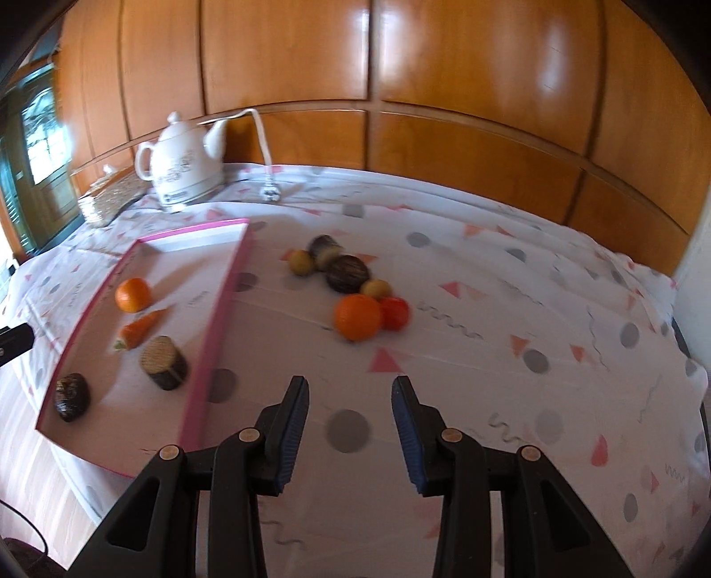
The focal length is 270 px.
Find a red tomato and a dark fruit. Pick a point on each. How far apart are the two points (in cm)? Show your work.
Red tomato: pixel (396, 310), depth ~ 22.8 cm
Dark fruit: pixel (346, 274), depth ~ 25.8 cm
Offset in the image plane ~ 5.4 cm
Depth offset = 25.8 - 22.8 = 3.0 cm
Total distance = sqrt(offset in the image plane**2 + depth offset**2) = sqrt(5.4**2 + 3.0**2) = 6.2 cm
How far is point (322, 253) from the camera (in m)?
0.271
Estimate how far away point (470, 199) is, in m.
0.402
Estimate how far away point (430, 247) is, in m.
0.325
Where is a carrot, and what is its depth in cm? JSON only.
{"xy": [132, 334], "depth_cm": 19.6}
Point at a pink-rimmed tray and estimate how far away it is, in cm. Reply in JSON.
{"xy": [191, 267], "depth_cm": 28.7}
